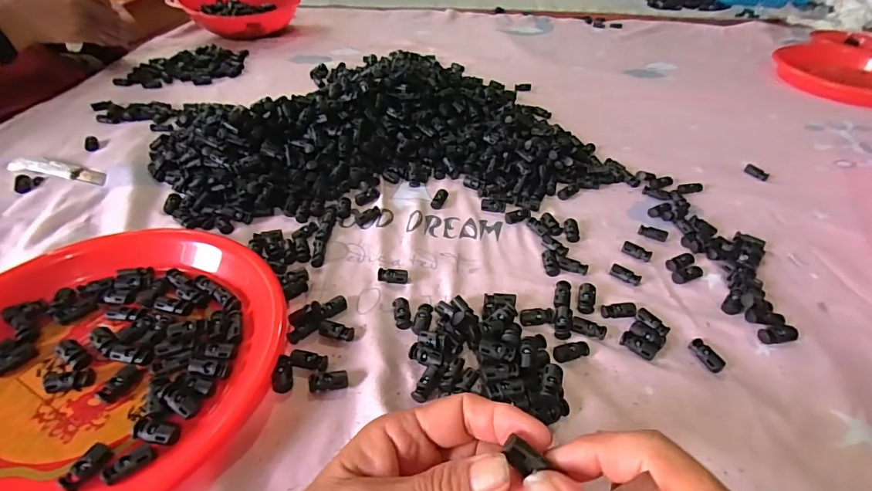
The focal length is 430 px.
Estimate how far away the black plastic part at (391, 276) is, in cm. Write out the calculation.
Endpoints: (377, 274), (408, 277)
True span ≈ 2.9 cm
Apparent span = √((408 - 377)² + (277 - 274)²) = 31 px
Depth = focal length · true span / apparent span = 430 · 2.9 / 31 = 40.2 cm
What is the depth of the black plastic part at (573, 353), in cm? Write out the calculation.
Endpoints: (552, 356), (588, 346)
True span ≈ 2.9 cm
Apparent span = √((588 - 552)² + (356 - 346)²) = 37 px
Depth = focal length · true span / apparent span = 430 · 2.9 / 37 = 33.7 cm
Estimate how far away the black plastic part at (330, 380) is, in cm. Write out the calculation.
Endpoints: (308, 384), (348, 378)
True span ≈ 3.0 cm
Apparent span = √((348 - 308)² + (384 - 378)²) = 40 px
Depth = focal length · true span / apparent span = 430 · 3.0 / 40 = 32.2 cm
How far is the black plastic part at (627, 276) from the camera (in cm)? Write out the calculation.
Endpoints: (610, 268), (640, 282)
True span ≈ 3.2 cm
Apparent span = √((640 - 610)² + (282 - 268)²) = 33 px
Depth = focal length · true span / apparent span = 430 · 3.2 / 33 = 41.7 cm
